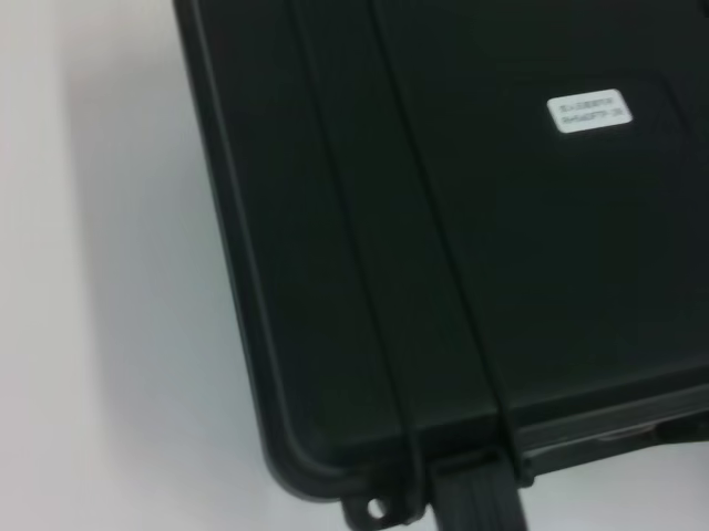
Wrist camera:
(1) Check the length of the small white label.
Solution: 25 millimeters
